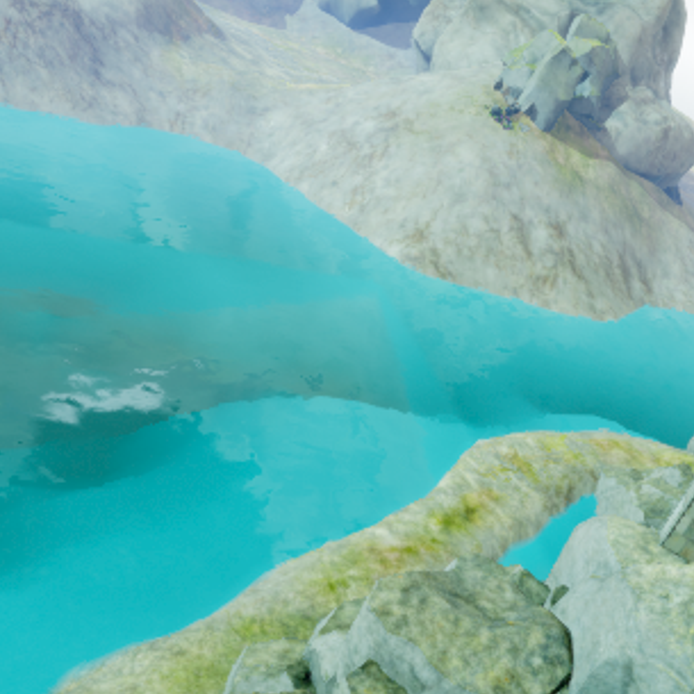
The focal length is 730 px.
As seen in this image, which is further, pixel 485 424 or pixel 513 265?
pixel 513 265

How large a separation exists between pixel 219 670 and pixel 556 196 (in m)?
32.2

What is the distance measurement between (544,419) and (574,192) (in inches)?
681

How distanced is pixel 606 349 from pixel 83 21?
31450 mm

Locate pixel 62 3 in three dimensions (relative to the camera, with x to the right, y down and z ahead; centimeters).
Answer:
(-1356, -1664, 4173)

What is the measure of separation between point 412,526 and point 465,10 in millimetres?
37551

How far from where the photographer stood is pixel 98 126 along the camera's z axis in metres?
39.6

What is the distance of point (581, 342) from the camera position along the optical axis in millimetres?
35996

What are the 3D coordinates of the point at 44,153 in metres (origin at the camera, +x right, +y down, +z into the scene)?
(-13.10, -8.30, 36.82)

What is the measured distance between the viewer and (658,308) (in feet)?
137

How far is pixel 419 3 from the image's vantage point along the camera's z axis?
64719mm

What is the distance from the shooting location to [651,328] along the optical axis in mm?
39713

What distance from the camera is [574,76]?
4097 centimetres

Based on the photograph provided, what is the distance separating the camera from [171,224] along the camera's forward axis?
122 feet

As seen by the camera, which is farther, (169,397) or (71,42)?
(71,42)

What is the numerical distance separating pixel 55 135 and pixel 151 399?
50.4 feet

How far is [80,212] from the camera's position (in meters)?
35.4

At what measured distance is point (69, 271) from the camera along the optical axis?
112 ft

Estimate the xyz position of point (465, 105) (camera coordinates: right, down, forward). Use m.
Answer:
(6.71, -12.79, 40.90)

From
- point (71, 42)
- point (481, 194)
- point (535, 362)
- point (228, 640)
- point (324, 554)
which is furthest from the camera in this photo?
point (71, 42)

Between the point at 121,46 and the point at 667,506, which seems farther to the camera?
the point at 121,46

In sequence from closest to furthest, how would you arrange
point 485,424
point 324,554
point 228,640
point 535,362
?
1. point 228,640
2. point 324,554
3. point 485,424
4. point 535,362

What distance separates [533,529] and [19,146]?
29195 mm
